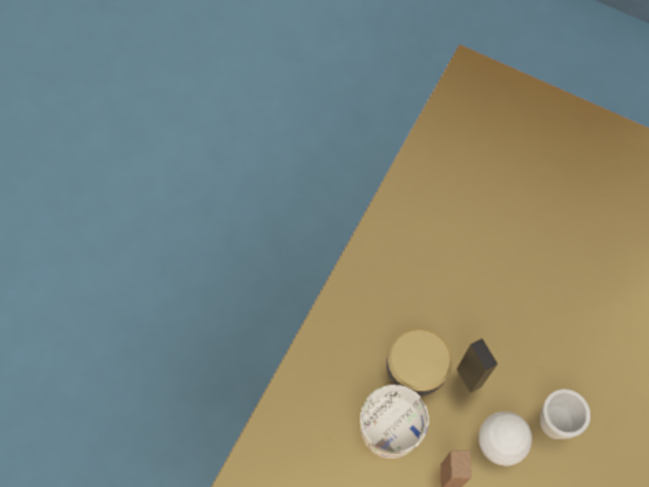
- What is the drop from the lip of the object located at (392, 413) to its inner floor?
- ~42 millimetres
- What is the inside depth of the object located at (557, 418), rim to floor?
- ~42 millimetres
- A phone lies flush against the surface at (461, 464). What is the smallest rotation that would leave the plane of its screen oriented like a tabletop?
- ~0°
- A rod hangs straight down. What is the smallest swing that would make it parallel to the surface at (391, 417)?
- ~90°
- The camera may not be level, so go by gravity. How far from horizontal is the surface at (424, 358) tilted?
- ~0°
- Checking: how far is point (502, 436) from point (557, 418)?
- ~114 millimetres
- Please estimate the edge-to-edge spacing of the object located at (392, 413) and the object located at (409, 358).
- ~7 millimetres
